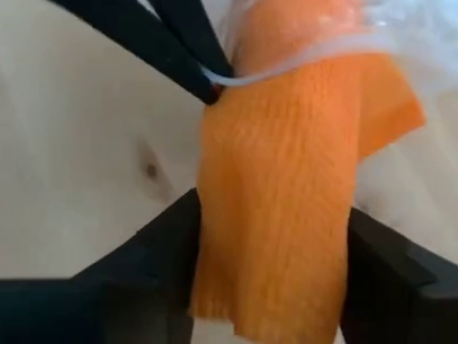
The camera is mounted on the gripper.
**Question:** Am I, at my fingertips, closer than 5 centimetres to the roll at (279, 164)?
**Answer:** Yes

